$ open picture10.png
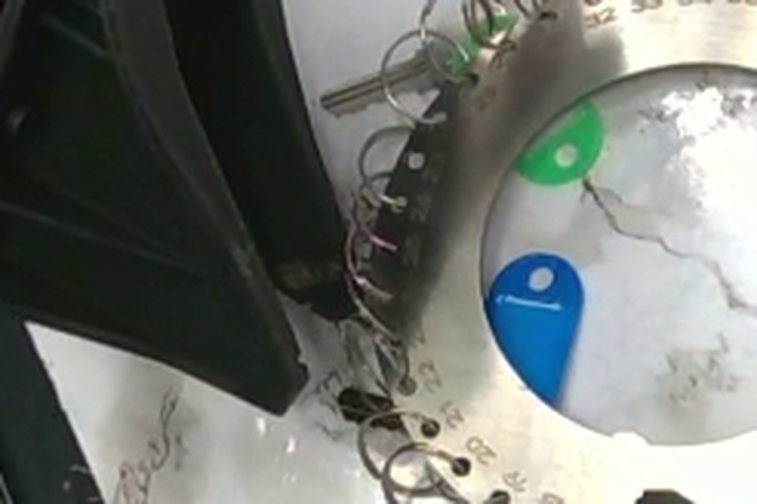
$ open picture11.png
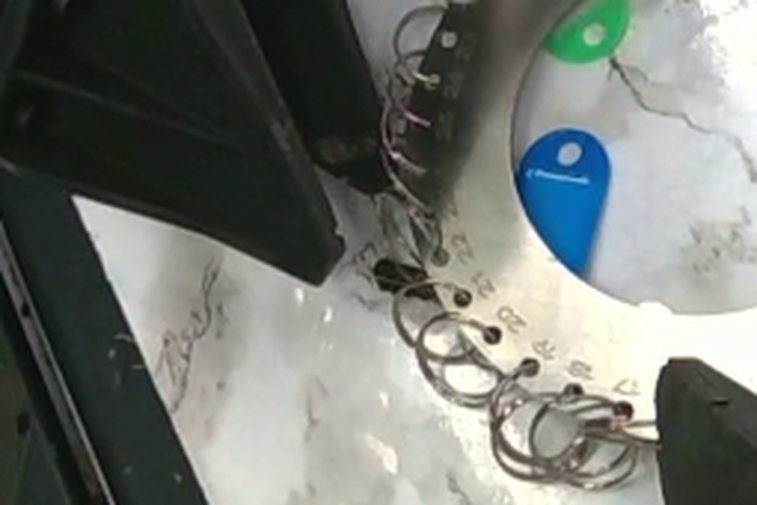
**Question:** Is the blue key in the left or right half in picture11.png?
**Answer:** right

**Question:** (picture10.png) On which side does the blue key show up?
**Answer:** right

